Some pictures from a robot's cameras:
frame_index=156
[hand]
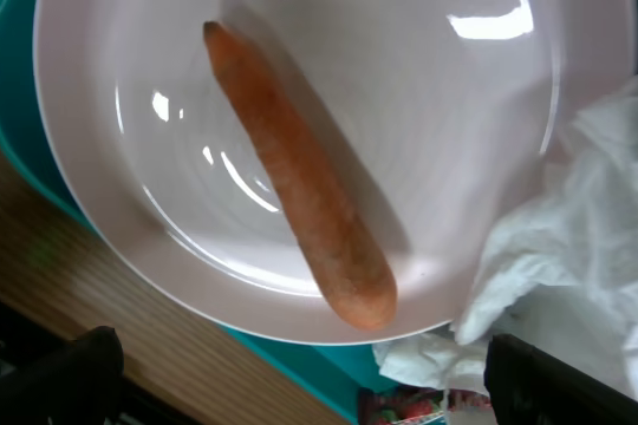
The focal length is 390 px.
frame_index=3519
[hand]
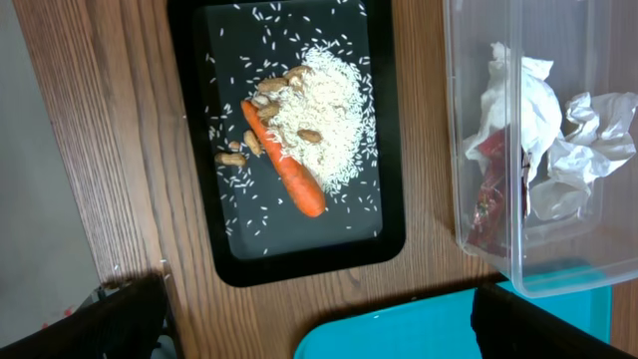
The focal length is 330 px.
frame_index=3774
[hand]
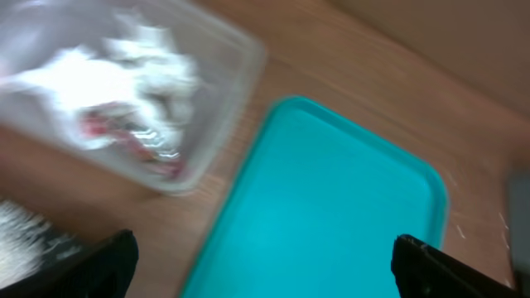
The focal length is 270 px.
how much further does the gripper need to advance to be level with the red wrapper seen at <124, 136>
approx. 198mm
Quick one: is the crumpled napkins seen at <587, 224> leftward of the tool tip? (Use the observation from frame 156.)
no
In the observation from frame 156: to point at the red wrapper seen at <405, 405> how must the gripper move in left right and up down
right by 48mm, down by 86mm
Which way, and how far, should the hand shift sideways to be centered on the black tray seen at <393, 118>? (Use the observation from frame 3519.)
right by 76mm
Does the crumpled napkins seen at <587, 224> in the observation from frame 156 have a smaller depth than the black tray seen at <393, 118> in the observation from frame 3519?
yes
